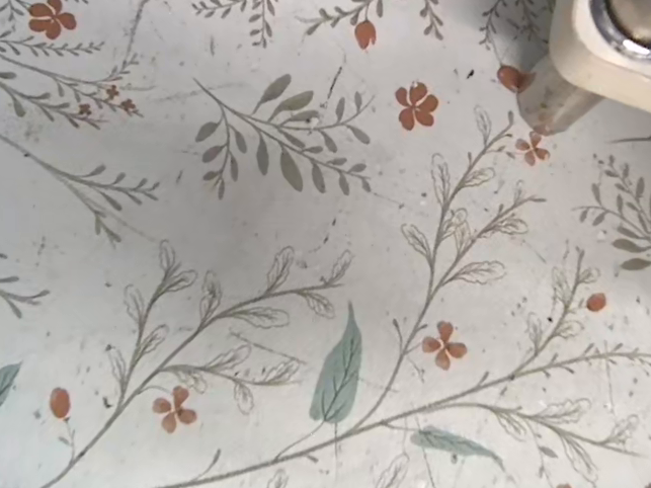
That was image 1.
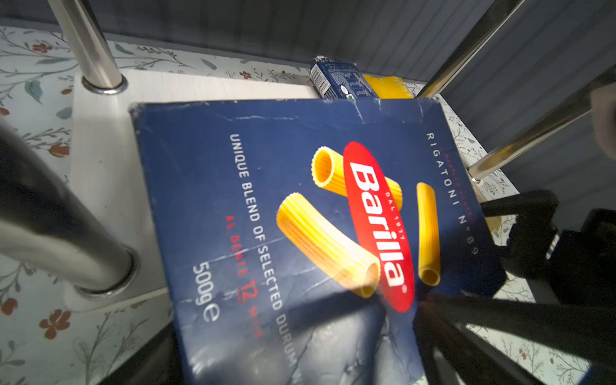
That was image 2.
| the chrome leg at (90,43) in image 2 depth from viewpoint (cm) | 16.0 |
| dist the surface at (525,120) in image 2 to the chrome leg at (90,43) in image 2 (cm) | 82.3 |
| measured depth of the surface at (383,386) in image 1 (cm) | 22.1 |
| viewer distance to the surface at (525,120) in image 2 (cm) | 55.3 |
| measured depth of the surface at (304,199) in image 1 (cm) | 22.9 |
